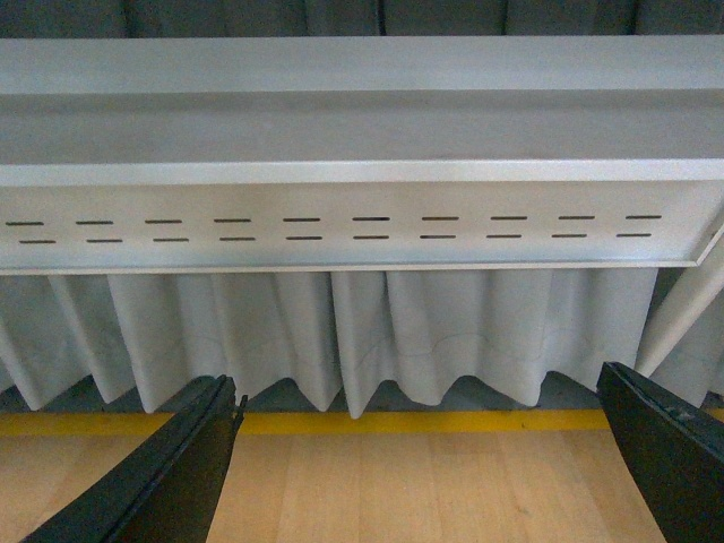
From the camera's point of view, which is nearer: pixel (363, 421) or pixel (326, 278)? Pixel (326, 278), it seems.
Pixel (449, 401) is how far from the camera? Approximately 84.9 cm.
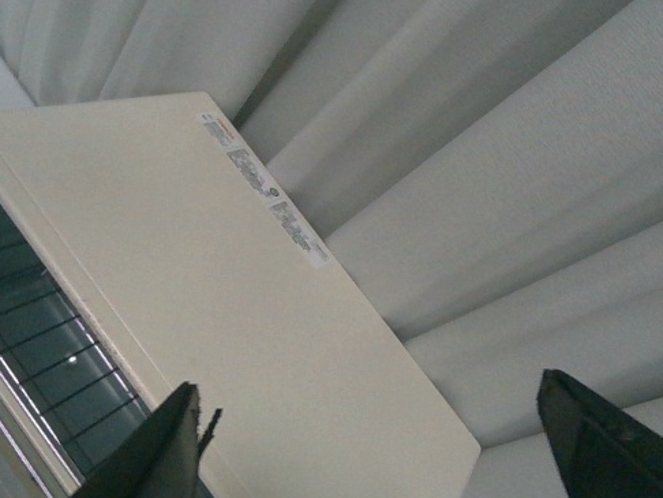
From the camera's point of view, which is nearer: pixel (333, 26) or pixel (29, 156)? Pixel (29, 156), it seems.
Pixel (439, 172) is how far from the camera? Approximately 34.5 cm.
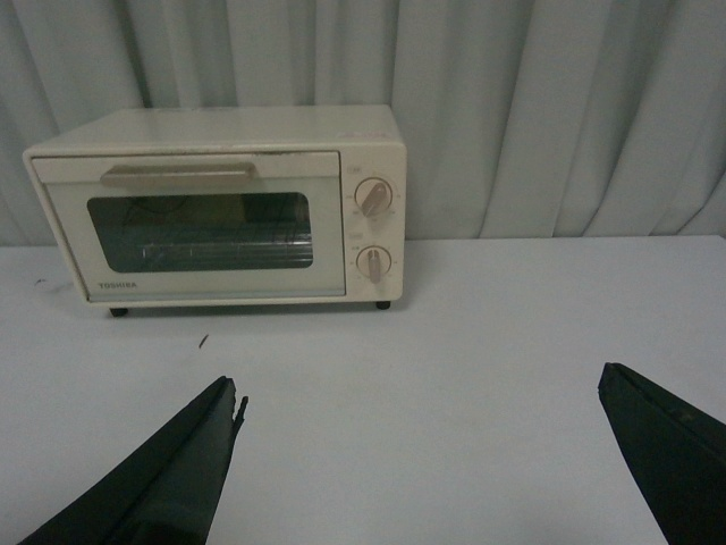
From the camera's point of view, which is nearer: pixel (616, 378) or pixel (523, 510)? Pixel (616, 378), it seems.
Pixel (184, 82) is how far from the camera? Approximately 55.3 cm.
